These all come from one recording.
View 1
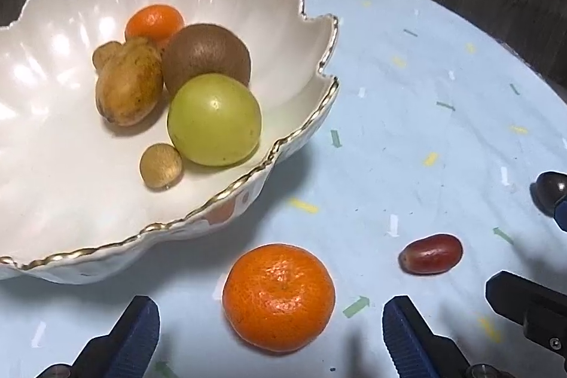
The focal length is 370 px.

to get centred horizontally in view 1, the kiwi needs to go right.
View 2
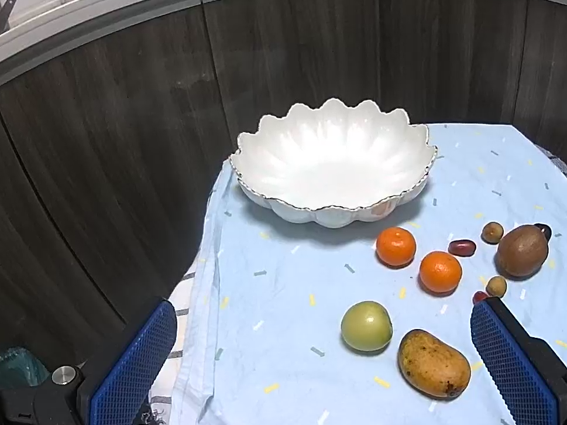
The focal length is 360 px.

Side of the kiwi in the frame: right.
